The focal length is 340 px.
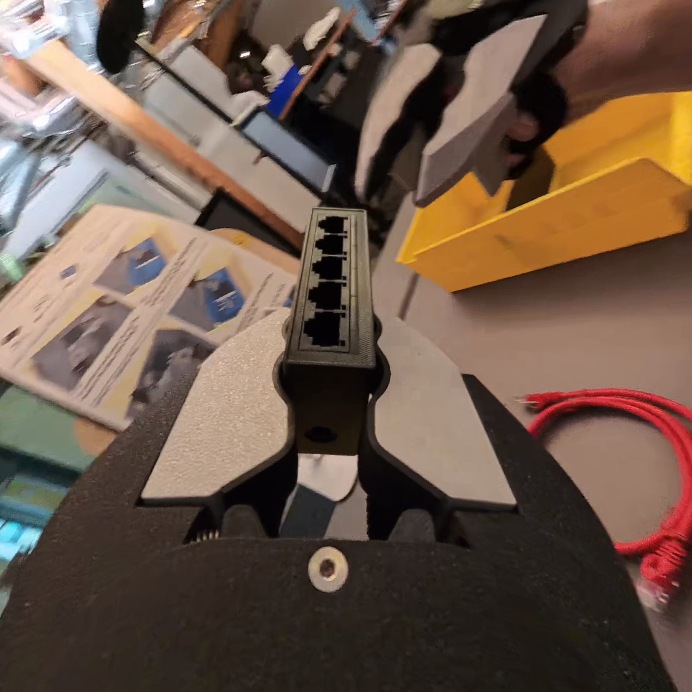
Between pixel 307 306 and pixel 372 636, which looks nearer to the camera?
pixel 372 636

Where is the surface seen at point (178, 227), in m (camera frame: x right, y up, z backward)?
(-0.248, 0.175, -0.474)

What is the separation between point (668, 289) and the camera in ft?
0.986

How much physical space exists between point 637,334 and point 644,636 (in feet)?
1.083

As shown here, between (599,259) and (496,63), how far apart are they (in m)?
0.296

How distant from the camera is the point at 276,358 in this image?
0.097m

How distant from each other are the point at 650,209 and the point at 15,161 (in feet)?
12.885

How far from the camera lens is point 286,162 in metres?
0.912

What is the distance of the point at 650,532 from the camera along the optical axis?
236 millimetres

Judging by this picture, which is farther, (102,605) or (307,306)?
(307,306)

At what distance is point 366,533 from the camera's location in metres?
0.413

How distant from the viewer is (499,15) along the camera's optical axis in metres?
0.158

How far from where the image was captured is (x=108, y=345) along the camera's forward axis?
0.403 meters

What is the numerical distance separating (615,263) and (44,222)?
4.362 meters

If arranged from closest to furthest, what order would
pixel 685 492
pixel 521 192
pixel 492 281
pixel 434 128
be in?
pixel 434 128, pixel 685 492, pixel 521 192, pixel 492 281

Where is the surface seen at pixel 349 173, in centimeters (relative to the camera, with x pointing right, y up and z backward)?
(1.6, 151.2, -287.3)

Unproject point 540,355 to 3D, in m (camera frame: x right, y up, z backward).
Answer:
(0.200, -0.008, -0.360)

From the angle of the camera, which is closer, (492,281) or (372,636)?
(372,636)

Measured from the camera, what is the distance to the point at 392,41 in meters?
3.665

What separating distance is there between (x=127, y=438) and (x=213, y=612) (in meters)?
0.043

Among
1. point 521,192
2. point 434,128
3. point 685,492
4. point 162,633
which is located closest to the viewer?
point 162,633

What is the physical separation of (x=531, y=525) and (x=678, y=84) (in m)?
0.285

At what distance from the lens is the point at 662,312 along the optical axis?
29.6 centimetres
